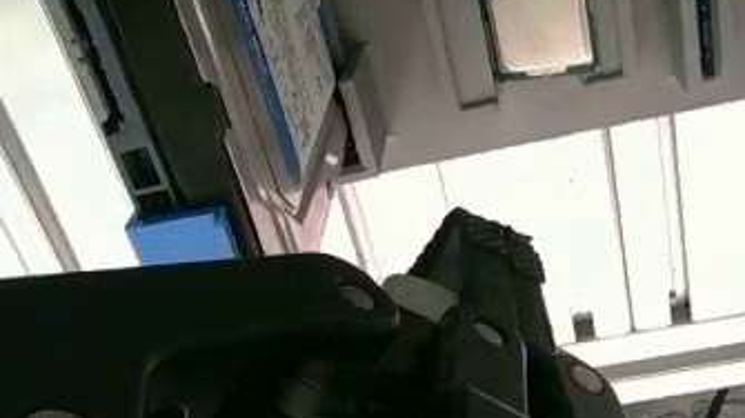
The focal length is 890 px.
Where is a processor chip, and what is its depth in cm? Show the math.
Pixel: (539, 12)
Endpoints: (492, 29), (587, 16)
Apparent size = sqrt((587 - 492)^2 + (29 - 16)^2) = 96 px
Actual size: about 3.1 cm
Distance = focal length * actual size / apparent size = 890 * 3.1 / 96 = 28.7 cm
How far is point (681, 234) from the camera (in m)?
0.35
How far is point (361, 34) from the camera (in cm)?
29.8
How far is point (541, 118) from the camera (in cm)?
31.4
